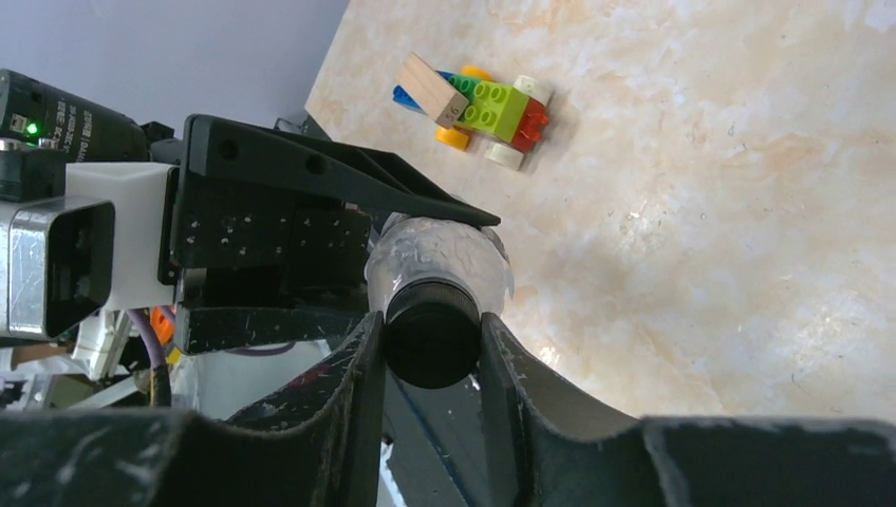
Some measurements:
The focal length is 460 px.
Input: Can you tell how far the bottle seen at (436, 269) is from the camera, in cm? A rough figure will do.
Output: That's 16 cm.
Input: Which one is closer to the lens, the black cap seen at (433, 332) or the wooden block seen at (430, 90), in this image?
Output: The black cap is the nearer one.
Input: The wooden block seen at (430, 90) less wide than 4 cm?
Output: yes
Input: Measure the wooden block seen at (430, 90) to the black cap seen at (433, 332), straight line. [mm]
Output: It comes to 231 mm.
